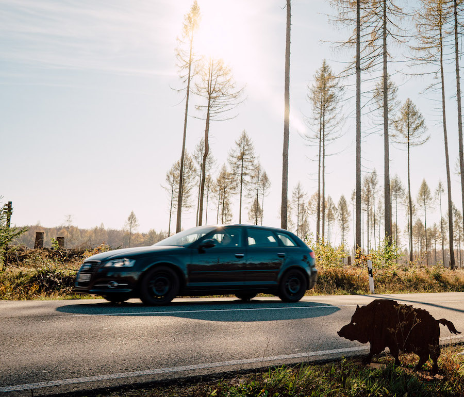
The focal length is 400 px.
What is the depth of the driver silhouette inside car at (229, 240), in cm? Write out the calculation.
Edge pixels: (221, 241), (235, 241)
Physical span ≈ 30.6 cm
Apparent span = 235 - 221 = 14 px
Distance from the camera = focal length × physical span / apparent span = 400 × 30.6 / 14 = 874.3 cm
